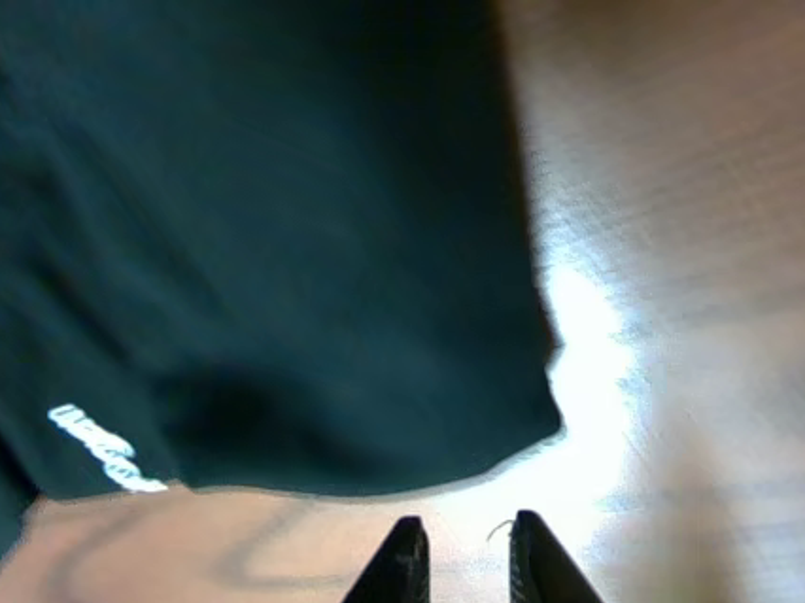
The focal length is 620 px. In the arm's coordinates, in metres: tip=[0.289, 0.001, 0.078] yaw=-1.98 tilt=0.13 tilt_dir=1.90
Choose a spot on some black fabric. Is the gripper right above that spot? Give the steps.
Black fabric: at (199, 267)
Spot straight below the gripper: (496, 317)
Error right in the image ≈ -0.074 m
Error up in the image ≈ 0.016 m
Image right, in the arm's axes = (cos(yaw), sin(yaw)) = (cos(-1.98), sin(-1.98)) = (-0.398, -0.917)
Image up, in the arm's axes = (-sin(yaw), cos(yaw)) = (0.917, -0.398)
Move = error right * image right + error up * image up = -0.074 * (-0.398, -0.917) + 0.016 * (0.917, -0.398) = (0.044, 0.061) m
Goal = tip + move = (0.289, 0.001) + (0.044, 0.061) = (0.333, 0.062) m
Distance to move = sqrt(0.044^2 + 0.061^2) = 0.075 m
Lined up (within 0.02 m)? 0.075 >= 0.02, so no
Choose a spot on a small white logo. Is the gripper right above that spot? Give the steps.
Small white logo: at (112, 450)
Spot straight below the gripper: (496, 317)
Error right in the image ≈ -0.121 m
Error up in the image ≈ -0.052 m
Image right, in the arm's axes = (cos(yaw), sin(yaw)) = (cos(-1.98), sin(-1.98)) = (-0.398, -0.917)
Image up, in the arm's axes = (-sin(yaw), cos(yaw)) = (0.917, -0.398)
Move = error right * image right + error up * image up = -0.121 * (-0.398, -0.917) + (-0.052) * (0.917, -0.398) = (0.000, 0.132) m
Goal = tip + move = (0.289, 0.001) + (0.000, 0.132) = (0.289, 0.133) m
Distance to move = sqrt(0.000^2 + 0.132^2) = 0.132 m
Lined up (within 0.02 m)? 0.132 >= 0.02, so no
